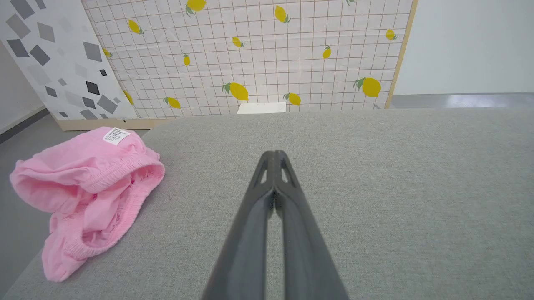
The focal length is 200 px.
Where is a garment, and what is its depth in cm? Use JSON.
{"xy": [88, 180], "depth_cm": 20.6}
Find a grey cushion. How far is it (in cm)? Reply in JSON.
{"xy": [416, 176], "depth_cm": 26.2}
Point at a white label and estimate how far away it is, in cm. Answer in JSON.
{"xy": [117, 133], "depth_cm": 26.2}
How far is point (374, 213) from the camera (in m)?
0.226
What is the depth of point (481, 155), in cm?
28.3
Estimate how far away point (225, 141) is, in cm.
37.0
